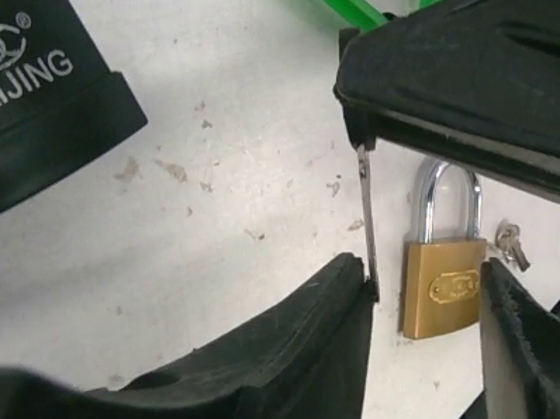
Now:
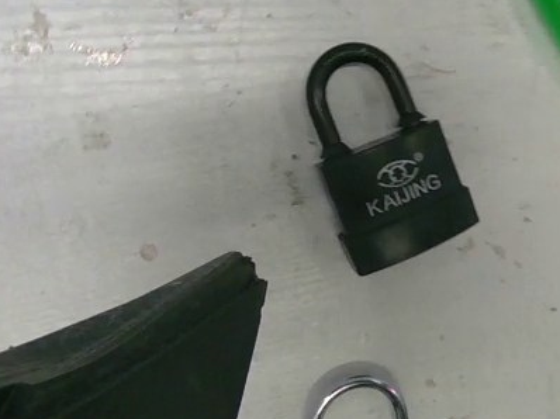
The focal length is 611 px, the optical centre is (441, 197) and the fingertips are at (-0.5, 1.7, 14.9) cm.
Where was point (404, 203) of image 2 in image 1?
[12, 99]
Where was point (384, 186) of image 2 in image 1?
out of view
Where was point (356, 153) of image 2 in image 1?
out of view
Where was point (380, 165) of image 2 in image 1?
out of view
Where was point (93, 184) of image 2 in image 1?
out of view
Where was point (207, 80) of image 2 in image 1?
out of view
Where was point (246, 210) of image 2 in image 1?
out of view
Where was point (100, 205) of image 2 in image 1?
out of view
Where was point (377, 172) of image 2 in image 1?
out of view
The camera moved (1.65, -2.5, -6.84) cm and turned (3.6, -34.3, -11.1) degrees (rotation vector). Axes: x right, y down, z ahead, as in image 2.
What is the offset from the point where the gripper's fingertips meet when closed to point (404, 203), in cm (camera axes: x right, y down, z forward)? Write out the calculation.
Same point in image 1: (12, 99)
Lens distortion: small
Corrected for the turn = (12, 99) rotated by (-3.6, 34.3, 11.1) degrees = (450, 119)
Shift in y = 119 - 203 = -84 px
Pixels from centre = 119 - 197 = -78 px
Depth = (focal length * move down - pixels from centre * move ahead) / shift = (611 * (-2.5) - (-78) * (-6.84)) / (-84) = (-1527.5 - 533.52) / (-84) = -2061.02 / (-84) = 24.5 cm
Right of the camera = (x - centre x) * depth / focal length = (404 - 441) * 24.5 / 611 = -1.5 cm
Down from the camera = (y - centre y) * depth / focal length = (203 - 197) * 24.5 / 611 = 0.2 cm
Offset = (right, down, depth) - fingertips = (-1.5, 0.2, 24.5) - (-0.5, 1.7, 14.9) = (-1.0, -1.5, 9.6) cm
Would closing now pinch that exact spot? no
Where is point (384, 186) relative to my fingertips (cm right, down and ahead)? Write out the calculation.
Same point in image 1: out of view, so can't triangulate
Depth by eye ≈ 24.1 cm
Right of the camera = (x - centre x) * depth / focal length = (384 - 441) * 24.1 / 611 = -2.2 cm
Down from the camera = (y - centre y) * depth / focal length = (186 - 197) * 24.1 / 611 = -0.4 cm
Offset = (right, down, depth) - fingertips = (-2.2, -0.4, 24.1) - (-0.5, 1.7, 14.9) = (-1.7, -2.1, 9.2) cm
Would closing now pinch that exact spot? no
